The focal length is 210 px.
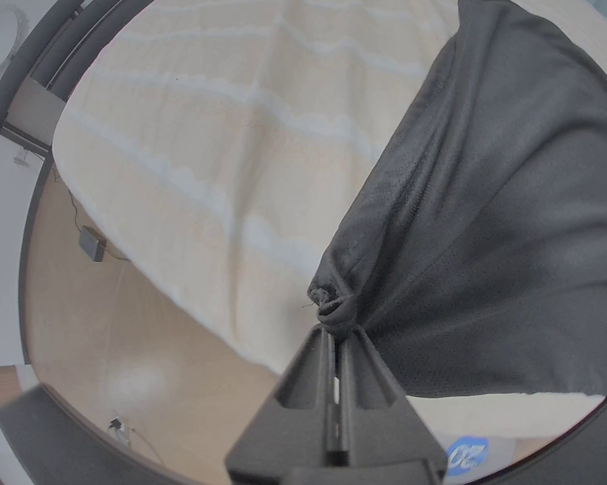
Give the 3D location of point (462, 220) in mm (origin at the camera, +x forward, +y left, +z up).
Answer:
(95, -85, 10)

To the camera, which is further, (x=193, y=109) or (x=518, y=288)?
(x=193, y=109)

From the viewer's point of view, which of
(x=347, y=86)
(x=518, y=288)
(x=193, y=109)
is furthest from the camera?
(x=193, y=109)

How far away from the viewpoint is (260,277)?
11.8 centimetres

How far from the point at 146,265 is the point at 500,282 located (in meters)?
0.24

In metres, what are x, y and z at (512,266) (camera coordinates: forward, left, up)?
(0.088, -0.120, -0.018)

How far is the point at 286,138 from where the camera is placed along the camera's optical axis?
0.397ft

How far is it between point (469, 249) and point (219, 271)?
143mm

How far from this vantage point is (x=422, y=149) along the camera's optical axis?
0.322ft

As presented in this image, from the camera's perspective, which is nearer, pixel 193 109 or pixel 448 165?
pixel 448 165

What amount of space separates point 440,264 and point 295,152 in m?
0.10

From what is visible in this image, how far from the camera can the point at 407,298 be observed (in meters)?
0.10

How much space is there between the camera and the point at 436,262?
0.321ft

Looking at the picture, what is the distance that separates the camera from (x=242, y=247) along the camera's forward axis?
121 millimetres

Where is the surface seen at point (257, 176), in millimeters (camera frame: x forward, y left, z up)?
(122, 28, 39)

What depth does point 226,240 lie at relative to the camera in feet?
0.41

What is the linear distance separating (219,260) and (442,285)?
12.6cm

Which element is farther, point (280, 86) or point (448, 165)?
point (280, 86)

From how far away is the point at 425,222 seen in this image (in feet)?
0.32

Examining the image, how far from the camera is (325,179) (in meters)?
0.11

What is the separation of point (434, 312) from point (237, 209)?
125 millimetres

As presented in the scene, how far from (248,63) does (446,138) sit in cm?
16.2

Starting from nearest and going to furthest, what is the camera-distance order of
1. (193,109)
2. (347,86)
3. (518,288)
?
(518,288) → (347,86) → (193,109)
